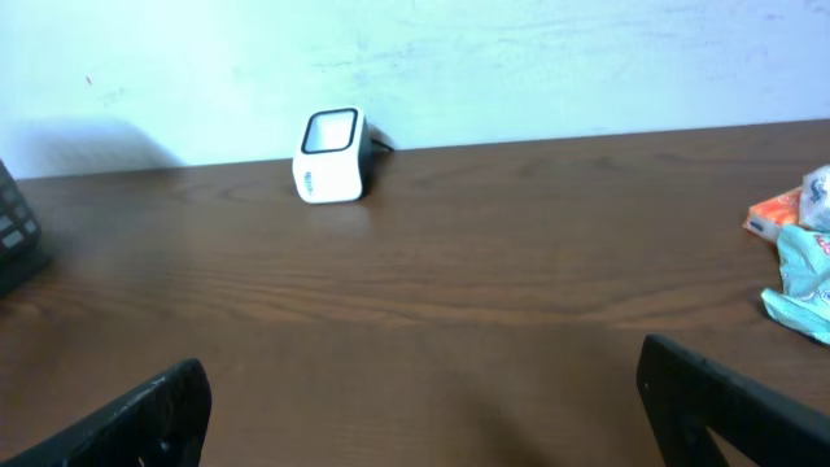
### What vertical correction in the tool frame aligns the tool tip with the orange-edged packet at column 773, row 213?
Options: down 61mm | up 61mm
down 61mm

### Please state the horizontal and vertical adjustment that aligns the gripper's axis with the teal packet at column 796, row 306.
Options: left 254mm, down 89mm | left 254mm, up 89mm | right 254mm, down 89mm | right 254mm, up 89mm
right 254mm, down 89mm

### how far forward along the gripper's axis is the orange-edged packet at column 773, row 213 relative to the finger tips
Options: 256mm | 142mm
256mm

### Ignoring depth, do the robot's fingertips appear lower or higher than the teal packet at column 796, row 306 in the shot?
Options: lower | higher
lower

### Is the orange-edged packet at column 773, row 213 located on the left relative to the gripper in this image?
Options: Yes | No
No

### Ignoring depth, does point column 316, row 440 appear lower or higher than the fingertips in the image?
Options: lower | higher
lower

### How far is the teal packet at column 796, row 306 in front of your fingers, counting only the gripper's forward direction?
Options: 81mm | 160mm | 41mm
160mm

